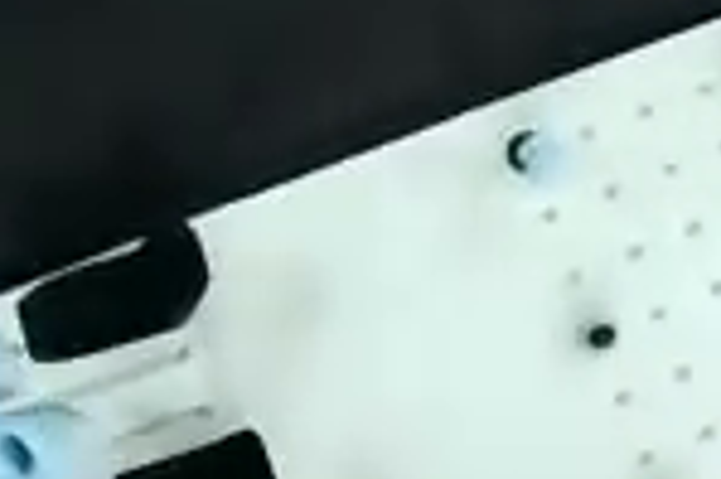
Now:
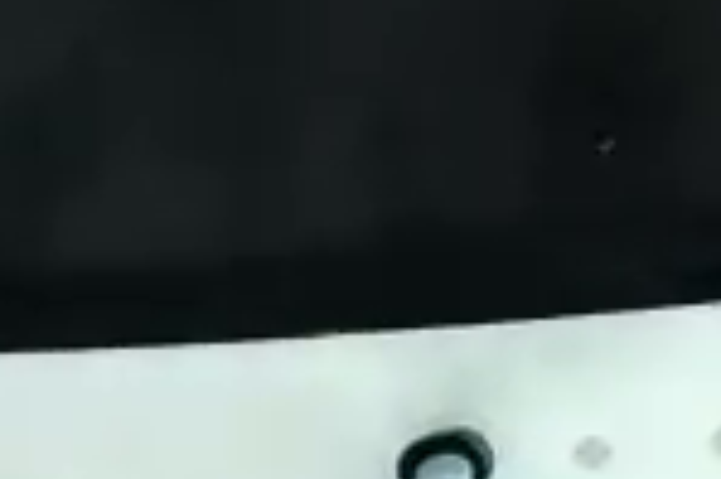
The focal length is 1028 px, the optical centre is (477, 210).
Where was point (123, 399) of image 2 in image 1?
[362, 177]
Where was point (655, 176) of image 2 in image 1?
[580, 11]
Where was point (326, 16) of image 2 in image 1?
out of view
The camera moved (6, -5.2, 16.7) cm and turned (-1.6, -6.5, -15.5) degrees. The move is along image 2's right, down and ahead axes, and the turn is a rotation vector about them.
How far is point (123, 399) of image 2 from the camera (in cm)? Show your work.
Same point in image 1: (362, 177)
Lens distortion: too large to triangulate
Estimated depth ≈ 15.2 cm
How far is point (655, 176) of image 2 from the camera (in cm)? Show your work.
Same point in image 1: (580, 11)
Lens distortion: small
Without the rotation = (580, 11) rotated by (1.6, 6.5, 15.5) degrees = (754, 29)
Disparity in y = 29 − 176 = -147 px
Pixels from centre = 29 − 210 = -181 px
Depth = (focal length × move down − pixels from centre × move ahead) / disparity = (1028 × (-5.2) − (-181) × 16.7) / (-147) = (-5345.6 − (-3022.7)) / (-147) = -2322.9 / (-147) = 15.8 cm
